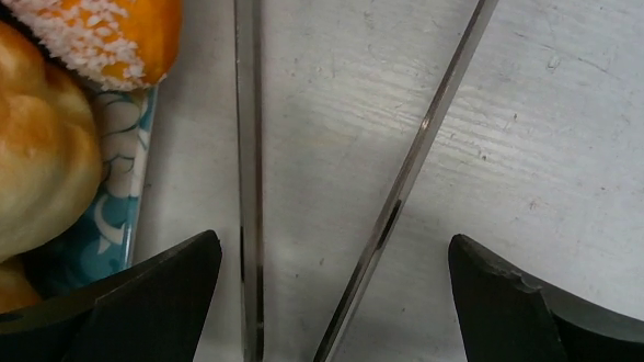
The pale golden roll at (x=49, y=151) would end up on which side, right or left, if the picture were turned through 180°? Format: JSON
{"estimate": "right"}
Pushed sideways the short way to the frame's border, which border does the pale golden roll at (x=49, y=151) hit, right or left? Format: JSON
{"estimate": "left"}
